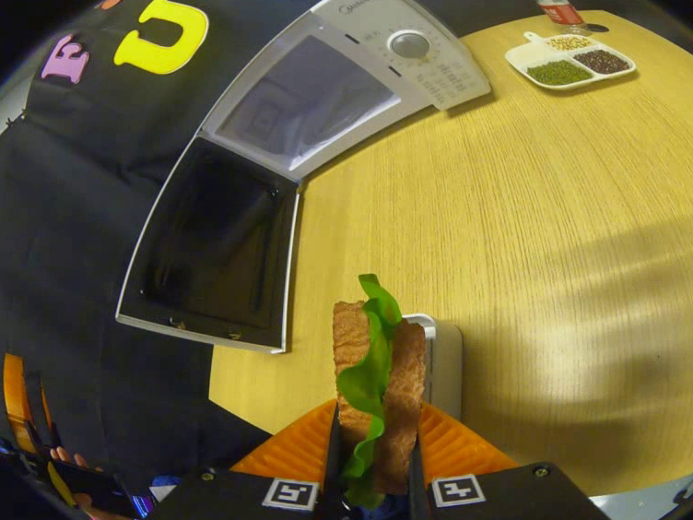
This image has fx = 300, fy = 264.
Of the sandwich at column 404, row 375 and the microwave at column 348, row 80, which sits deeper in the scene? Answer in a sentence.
The microwave is deeper.
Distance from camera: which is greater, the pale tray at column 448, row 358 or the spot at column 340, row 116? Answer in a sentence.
The spot at column 340, row 116 is more distant.
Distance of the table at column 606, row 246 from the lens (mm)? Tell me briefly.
165 mm.
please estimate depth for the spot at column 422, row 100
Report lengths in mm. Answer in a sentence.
I'd say 345 mm.
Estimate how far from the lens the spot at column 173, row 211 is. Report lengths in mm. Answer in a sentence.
Its depth is about 345 mm.
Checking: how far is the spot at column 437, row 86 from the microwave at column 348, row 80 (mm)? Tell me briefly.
Around 120 mm, point to point.
